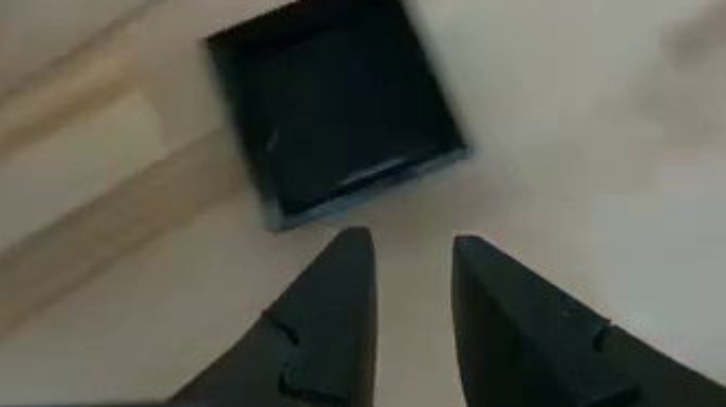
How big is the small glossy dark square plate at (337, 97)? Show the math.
Real size ≈ 6.0 cm
Edges: (237, 137), (427, 59)
Size in pixels = sqrt((427 - 237)^2 + (137 - 59)^2) = 205 px
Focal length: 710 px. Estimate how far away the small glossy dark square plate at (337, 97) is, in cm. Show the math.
Distance = focal length * real size / size in pixels = 710 * 6.0 / 205 = 20.8 cm
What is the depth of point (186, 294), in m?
0.222
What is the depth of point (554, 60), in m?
0.220
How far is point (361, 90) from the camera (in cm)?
21.0
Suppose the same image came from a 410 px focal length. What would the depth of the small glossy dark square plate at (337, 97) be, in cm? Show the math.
Distance = focal length * real size / size in pixels = 410 * 6.0 / 205 = 12.0 cm
